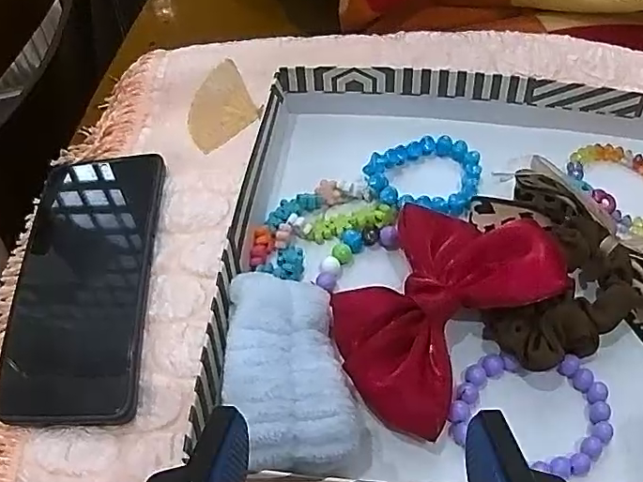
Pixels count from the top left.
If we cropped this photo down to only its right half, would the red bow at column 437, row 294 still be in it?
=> yes
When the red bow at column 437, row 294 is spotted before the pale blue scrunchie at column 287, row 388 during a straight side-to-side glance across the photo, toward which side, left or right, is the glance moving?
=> left
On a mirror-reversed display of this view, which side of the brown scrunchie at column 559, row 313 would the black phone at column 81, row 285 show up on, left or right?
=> right
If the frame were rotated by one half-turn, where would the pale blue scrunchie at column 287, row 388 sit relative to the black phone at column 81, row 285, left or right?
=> left
